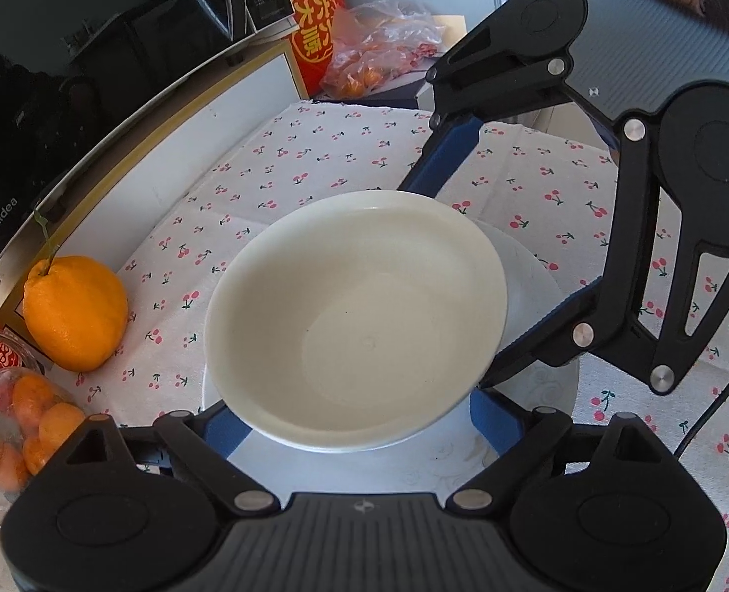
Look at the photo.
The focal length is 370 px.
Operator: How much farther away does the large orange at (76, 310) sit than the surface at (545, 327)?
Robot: 0.104 m
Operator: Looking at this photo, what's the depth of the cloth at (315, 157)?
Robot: 0.355 m
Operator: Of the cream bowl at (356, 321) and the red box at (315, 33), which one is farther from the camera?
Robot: The red box
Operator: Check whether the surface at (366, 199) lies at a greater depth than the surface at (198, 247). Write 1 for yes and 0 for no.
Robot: 0
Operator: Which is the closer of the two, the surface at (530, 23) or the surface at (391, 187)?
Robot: The surface at (530, 23)
